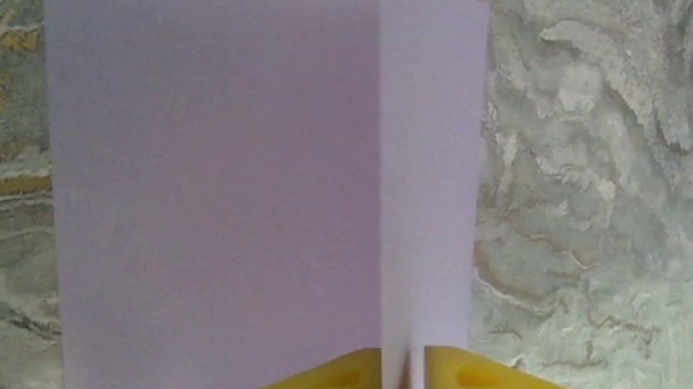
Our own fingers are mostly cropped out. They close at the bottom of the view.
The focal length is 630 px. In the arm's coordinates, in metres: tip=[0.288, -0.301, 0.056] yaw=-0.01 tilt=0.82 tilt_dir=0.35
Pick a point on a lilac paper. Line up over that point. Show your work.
Lilac paper: at (433, 30)
Where the gripper would land: (257, 300)
Offset right in the picture ≈ 0.046 m
Offset up in the picture ≈ 0.051 m
Picture right, in the arm's axes = (cos(yaw), sin(yaw)) = (cos(-0.01), sin(-0.01)) = (1.000, -0.010)
Picture up, in the arm's axes = (-sin(yaw), cos(yaw)) = (0.010, 1.000)
Move = offset right · picture right + offset up · picture up = 0.046 · (1.000, -0.010) + 0.051 · (0.010, 1.000) = (0.047, 0.051) m
Goal = tip + move = (0.288, -0.301) + (0.047, 0.051) = (0.335, -0.250) m
Distance to move = √(0.047² + 0.051²) = 0.069 m
Lined up already (within 0.02 m)? 0.069 ≥ 0.02, so no
